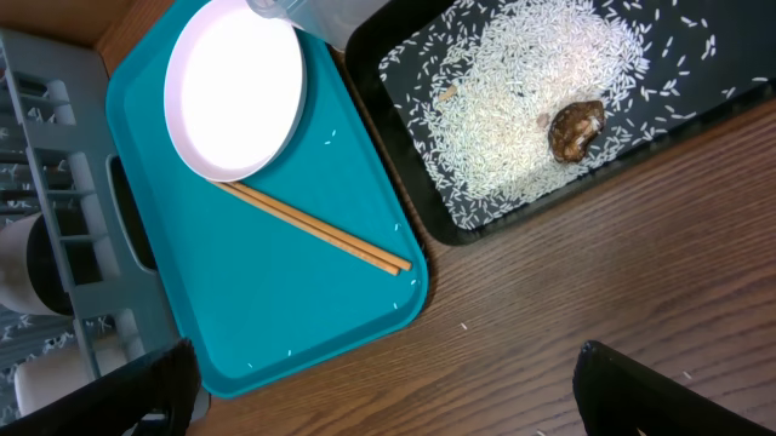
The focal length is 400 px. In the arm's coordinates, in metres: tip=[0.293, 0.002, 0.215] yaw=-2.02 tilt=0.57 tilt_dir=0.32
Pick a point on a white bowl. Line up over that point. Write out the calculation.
White bowl: at (235, 84)
Going straight down, the gripper lands at: (507, 254)
Offset right in the picture: about -0.272 m
Offset up in the picture: about 0.162 m
Picture right, in the arm's axes = (cos(yaw), sin(yaw)) = (cos(-2.02), sin(-2.02)) = (-0.434, -0.901)
Picture up, in the arm's axes = (-sin(yaw), cos(yaw)) = (0.901, -0.434)
Move = offset right * picture right + offset up * picture up = -0.272 * (-0.434, -0.901) + 0.162 * (0.901, -0.434) = (0.264, 0.175) m
Target = tip + move = (0.293, 0.002) + (0.264, 0.175) = (0.557, 0.177) m
Length of the move = sqrt(0.264^2 + 0.175^2) = 0.317 m
Lined up before moving (within 0.02 m)? 0.317 >= 0.02, so no
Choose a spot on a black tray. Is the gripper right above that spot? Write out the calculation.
Black tray: at (742, 19)
Going straight down, the gripper lands at: (507, 254)
Offset right in the picture: about 0.134 m
Offset up in the picture: about 0.149 m
Picture right, in the arm's axes = (cos(yaw), sin(yaw)) = (cos(-2.02), sin(-2.02)) = (-0.434, -0.901)
Picture up, in the arm's axes = (-sin(yaw), cos(yaw)) = (0.901, -0.434)
Move = offset right * picture right + offset up * picture up = 0.134 * (-0.434, -0.901) + 0.149 * (0.901, -0.434) = (0.076, -0.185) m
Target = tip + move = (0.293, 0.002) + (0.076, -0.185) = (0.369, -0.183) m
Length of the move = sqrt(0.076^2 + (-0.185)^2) = 0.200 m
Lined up (within 0.02 m)? 0.200 >= 0.02, so no
